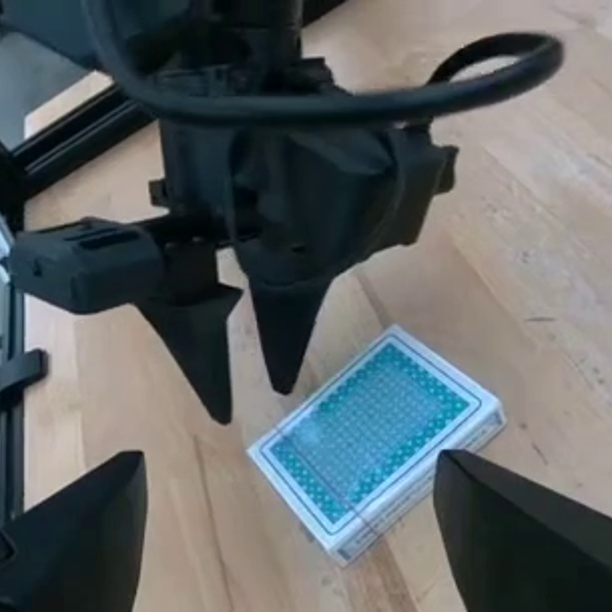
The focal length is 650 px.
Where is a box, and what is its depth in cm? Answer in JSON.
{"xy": [348, 458], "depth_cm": 27.2}
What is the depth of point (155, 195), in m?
0.261
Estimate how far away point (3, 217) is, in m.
0.585
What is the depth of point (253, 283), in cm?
30.5
